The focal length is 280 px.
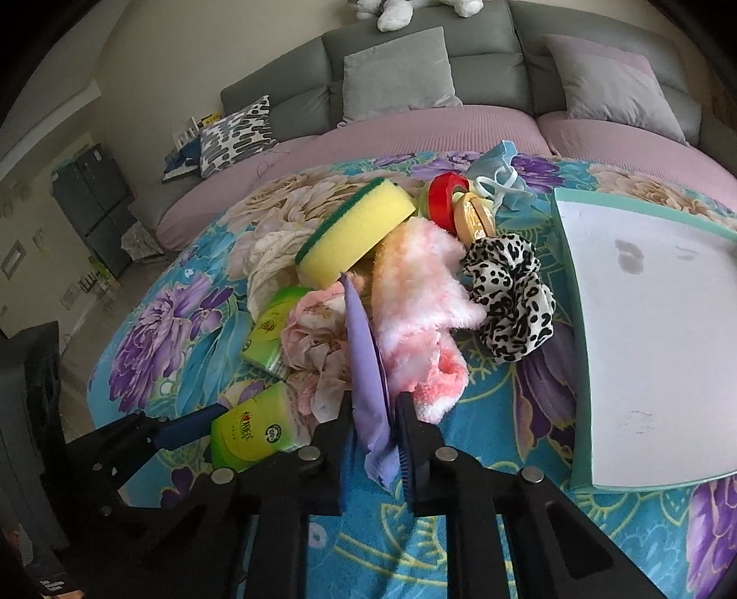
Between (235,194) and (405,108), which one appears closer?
(405,108)

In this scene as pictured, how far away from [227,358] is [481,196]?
261 mm

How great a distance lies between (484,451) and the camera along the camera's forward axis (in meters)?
0.124

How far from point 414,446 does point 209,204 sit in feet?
3.403

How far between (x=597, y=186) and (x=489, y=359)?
280mm

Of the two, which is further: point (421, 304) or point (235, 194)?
point (235, 194)

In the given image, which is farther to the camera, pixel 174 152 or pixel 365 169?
pixel 174 152

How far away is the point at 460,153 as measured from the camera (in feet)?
1.194

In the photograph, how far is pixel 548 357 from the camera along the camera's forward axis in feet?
0.472

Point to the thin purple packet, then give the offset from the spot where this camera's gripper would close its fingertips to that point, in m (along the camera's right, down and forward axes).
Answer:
(363, 349), offset (-0.005, -0.026, -0.012)

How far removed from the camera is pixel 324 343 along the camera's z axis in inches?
6.20

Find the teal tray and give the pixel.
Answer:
[652,345]

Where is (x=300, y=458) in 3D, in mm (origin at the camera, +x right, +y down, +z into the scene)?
(-22, 39, 75)

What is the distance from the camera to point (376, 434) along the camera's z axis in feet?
0.316

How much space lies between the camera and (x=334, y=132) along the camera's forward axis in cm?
70.4

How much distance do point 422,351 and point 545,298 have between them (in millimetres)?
65

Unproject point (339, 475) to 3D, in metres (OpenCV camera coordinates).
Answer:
(-0.010, 0.042, 0.072)

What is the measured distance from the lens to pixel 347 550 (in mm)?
107

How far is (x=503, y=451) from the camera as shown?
4.76 inches
